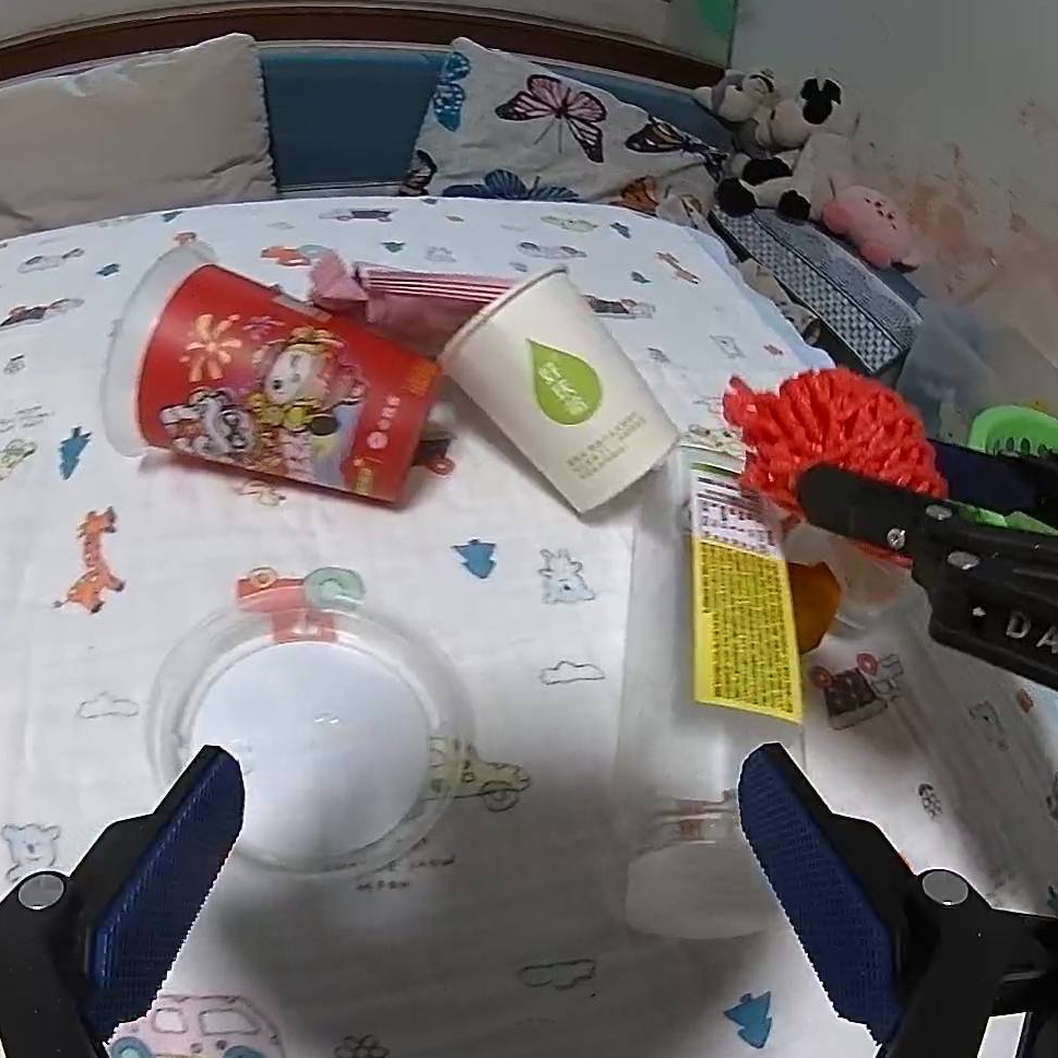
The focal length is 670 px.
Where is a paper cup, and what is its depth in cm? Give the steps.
Position in the image: (539, 360)
Opposite edges: (491, 303), (632, 483)
Size in the image = sqrt((632 - 491)**2 + (483 - 303)**2) = 229 px
Real size ~ 8.3 cm
Depth = focal length * real size / size in the image = 670 * 8.3 / 229 = 24.3 cm
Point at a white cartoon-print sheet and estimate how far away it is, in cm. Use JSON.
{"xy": [454, 1041], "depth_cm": 14.7}
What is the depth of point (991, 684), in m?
0.257
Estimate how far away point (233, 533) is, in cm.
24.5
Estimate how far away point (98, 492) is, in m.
0.248
